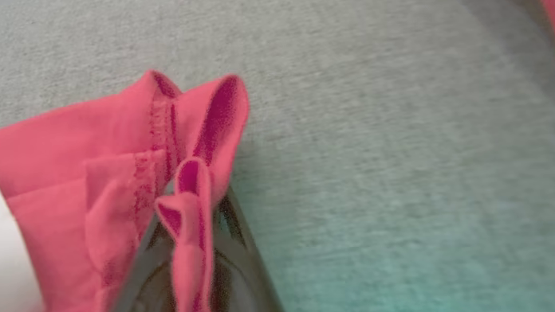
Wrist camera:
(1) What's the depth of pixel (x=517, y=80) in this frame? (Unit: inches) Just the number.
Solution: 4.8
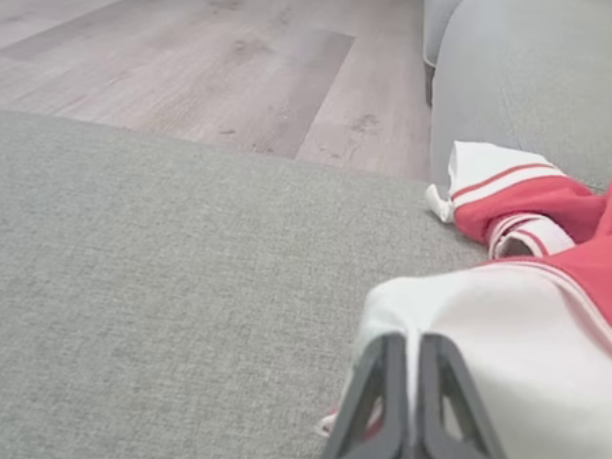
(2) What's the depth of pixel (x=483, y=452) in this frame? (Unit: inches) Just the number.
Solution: 3.0
